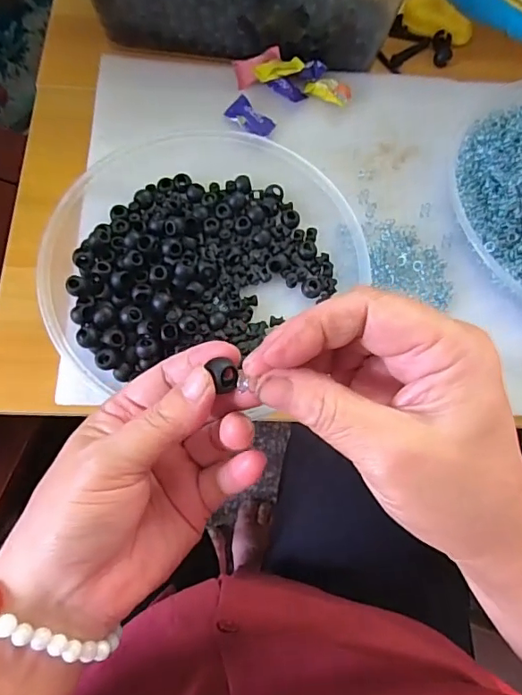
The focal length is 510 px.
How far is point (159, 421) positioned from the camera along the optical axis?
0.21 meters

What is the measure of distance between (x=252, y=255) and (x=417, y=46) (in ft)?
1.10

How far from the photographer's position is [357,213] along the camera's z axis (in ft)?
1.41

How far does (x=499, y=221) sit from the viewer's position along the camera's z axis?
16.41 inches

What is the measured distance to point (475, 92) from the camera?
0.49 m

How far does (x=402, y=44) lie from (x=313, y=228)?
0.28 m

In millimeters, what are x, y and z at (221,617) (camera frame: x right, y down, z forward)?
(-24, 163, 306)

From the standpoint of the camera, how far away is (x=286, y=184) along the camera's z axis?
428mm

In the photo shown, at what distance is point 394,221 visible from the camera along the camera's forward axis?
1.413ft

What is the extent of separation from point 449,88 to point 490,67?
9.4cm

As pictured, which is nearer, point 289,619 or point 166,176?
point 289,619

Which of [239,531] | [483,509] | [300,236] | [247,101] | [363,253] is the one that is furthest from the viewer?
[239,531]

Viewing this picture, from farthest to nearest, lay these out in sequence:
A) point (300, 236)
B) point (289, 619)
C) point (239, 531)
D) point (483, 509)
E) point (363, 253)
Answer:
point (239, 531) → point (300, 236) → point (363, 253) → point (289, 619) → point (483, 509)

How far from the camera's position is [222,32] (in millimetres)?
478

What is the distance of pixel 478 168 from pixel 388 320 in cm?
31.0

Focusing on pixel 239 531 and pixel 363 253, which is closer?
pixel 363 253

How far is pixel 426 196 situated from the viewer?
0.45 m

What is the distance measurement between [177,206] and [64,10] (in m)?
0.29

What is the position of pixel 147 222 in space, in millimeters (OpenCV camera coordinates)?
(-90, -99, 404)

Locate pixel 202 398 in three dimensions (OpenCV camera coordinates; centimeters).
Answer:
(-2.4, 2.1, 21.1)

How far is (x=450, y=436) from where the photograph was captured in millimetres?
177

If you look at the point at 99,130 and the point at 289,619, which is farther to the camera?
the point at 99,130
